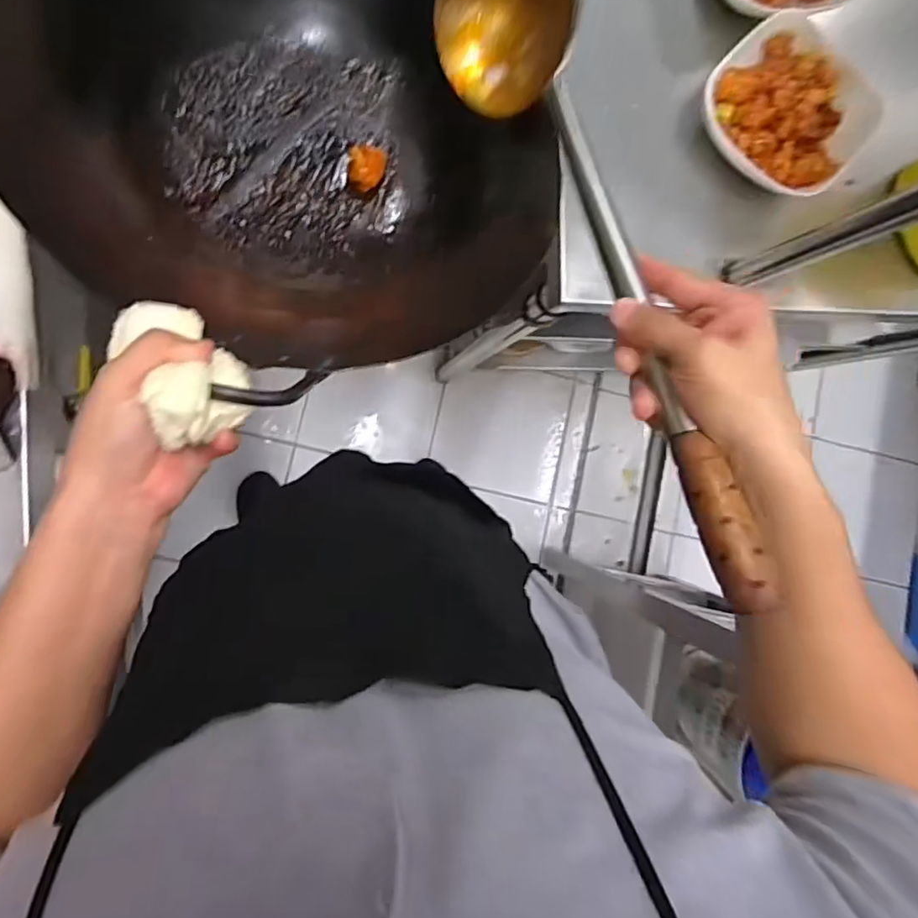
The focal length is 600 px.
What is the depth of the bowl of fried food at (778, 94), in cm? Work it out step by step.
Edge pixels: (728, 53), (842, 172)
True size ≈ 15.6 cm
Apparent size = √((842 − 728)² + (172 − 53)²) = 165 px
Depth = focal length × true size / apparent size = 600 × 15.6 / 165 = 56.7 cm
